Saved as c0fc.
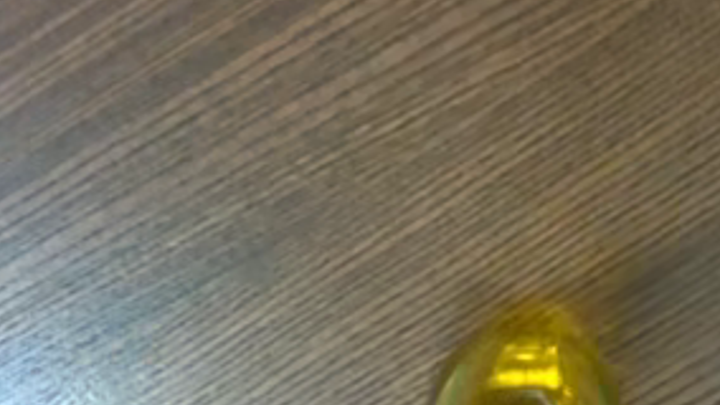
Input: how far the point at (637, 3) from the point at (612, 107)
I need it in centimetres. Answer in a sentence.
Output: As the crow flies, the point at (637, 3) to the point at (612, 107) is 2.4 cm.
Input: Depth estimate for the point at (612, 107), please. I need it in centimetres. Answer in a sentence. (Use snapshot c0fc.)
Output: Seen from the camera, the point at (612, 107) lies at a depth of 18.4 cm.
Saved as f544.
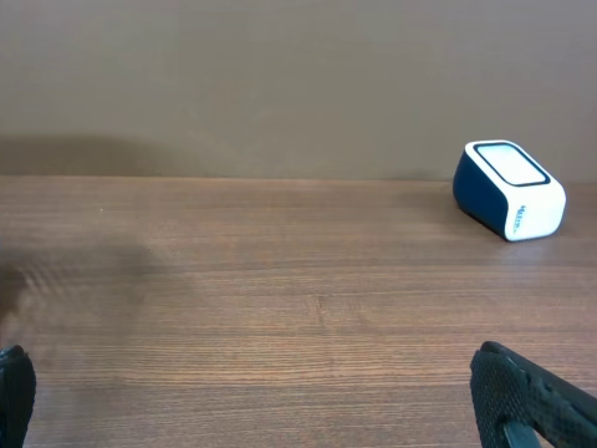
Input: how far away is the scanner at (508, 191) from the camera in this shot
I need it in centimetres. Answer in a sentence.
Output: The scanner at (508, 191) lies at roughly 49.6 cm from the camera.
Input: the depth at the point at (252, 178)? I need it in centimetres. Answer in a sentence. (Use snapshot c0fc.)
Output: Seen from the camera, the point at (252, 178) lies at a depth of 20.1 cm.
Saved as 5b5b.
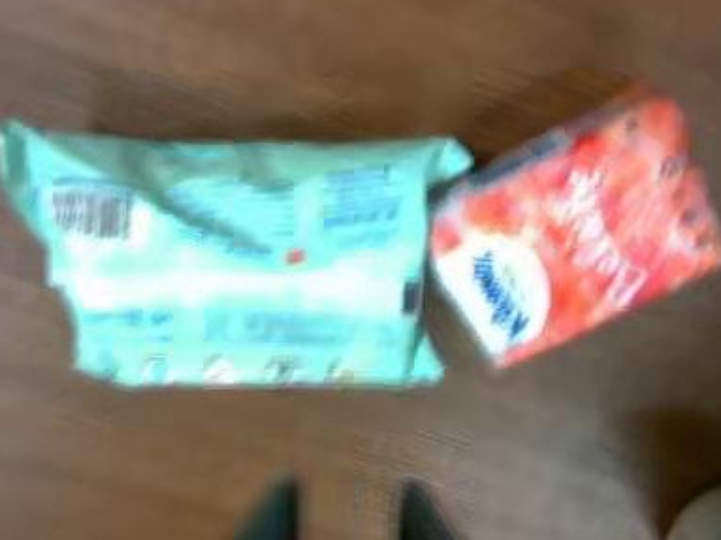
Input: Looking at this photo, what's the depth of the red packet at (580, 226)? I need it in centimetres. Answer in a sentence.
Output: The depth of the red packet at (580, 226) is 16.8 cm.
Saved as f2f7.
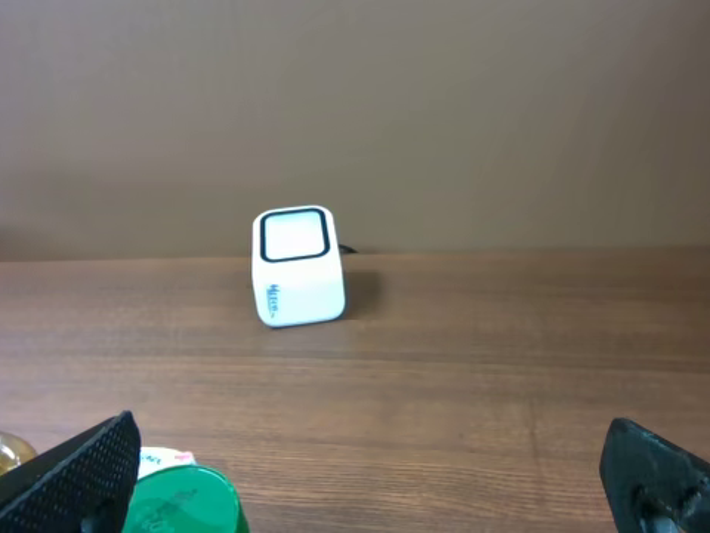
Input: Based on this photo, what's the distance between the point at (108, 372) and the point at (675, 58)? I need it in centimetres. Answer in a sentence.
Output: The straight-line distance between the point at (108, 372) and the point at (675, 58) is 64.2 cm.
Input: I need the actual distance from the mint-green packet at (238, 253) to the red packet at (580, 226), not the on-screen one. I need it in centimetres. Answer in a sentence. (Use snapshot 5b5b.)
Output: The segment joining the mint-green packet at (238, 253) and the red packet at (580, 226) has a length of 9.3 cm.
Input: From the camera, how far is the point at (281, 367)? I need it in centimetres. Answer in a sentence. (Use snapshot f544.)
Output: The z-distance from the camera to the point at (281, 367) is 30.9 cm.
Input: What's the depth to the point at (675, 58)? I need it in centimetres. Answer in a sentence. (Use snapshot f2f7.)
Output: The point at (675, 58) has a depth from the camera of 47.9 cm.
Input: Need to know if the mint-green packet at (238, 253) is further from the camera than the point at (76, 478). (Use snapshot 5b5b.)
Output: No.
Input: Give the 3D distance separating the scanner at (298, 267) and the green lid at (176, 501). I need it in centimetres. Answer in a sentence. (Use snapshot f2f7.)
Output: Between the scanner at (298, 267) and the green lid at (176, 501), the distance is 29.9 cm.
